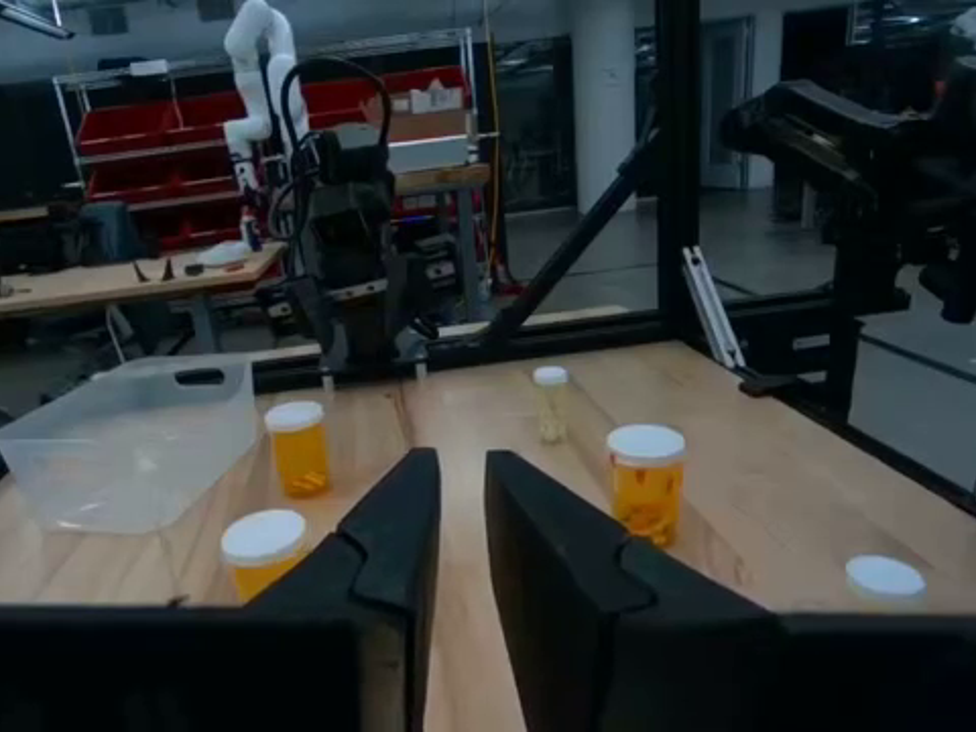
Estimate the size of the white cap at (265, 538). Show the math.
True size ≈ 4.5 cm
Edges: (222, 538), (303, 538)
Size in the image = 303 − 222 = 81 px
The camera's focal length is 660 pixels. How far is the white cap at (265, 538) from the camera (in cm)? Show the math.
Depth = focal length × true size ÷ size in the image = 660 × 4.5 ÷ 81 = 36.7 cm
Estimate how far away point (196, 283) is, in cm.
210.9
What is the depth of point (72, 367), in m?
4.120
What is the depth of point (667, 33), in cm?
67.3
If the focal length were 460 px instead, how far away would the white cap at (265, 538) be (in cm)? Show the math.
Depth = focal length × true size ÷ size in the image = 460 × 4.5 ÷ 81 = 25.6 cm
